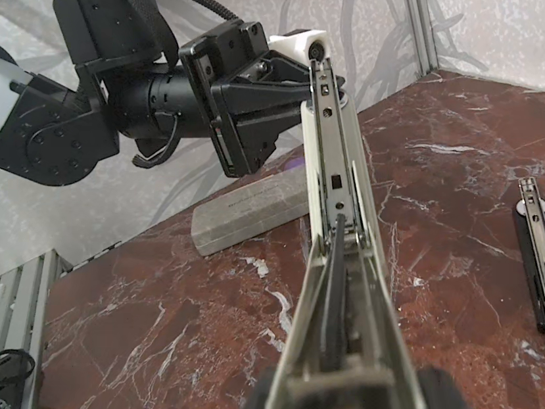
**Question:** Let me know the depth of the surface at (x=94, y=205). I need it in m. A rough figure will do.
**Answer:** 0.76 m.

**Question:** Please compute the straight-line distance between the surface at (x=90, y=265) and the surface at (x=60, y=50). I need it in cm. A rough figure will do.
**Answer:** 29 cm.

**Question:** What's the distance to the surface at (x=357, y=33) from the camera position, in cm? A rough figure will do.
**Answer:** 80 cm.

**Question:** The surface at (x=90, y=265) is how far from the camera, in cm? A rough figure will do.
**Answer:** 68 cm.

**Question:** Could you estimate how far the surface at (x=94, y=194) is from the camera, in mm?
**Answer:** 757 mm.

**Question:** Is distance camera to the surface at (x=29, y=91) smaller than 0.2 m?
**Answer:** No.

